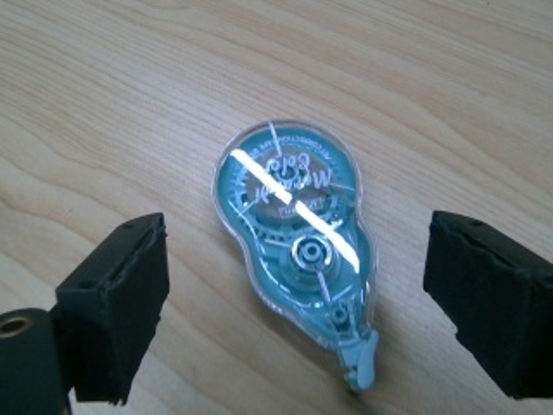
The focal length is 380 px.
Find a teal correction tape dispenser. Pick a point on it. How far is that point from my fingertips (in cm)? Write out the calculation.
Where the fingertips would meet: pixel (293, 229), depth ≈ 11.2 cm
Teal correction tape dispenser: pixel (287, 177), depth ≈ 12.6 cm
Forward = object depth - fingertip depth = 12.6 - 11.2 = 1.4 cm
Right of the fingertips ≈ -0.1 cm
Down from the fingertips ≈ -1.7 cm
Distance = √(forward² + right² + down²) = √(1.4² + (-0.1)² + (-1.7)²) = 2.2 cm
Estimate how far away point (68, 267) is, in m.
0.132
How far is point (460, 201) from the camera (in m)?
0.138
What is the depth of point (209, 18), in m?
0.188
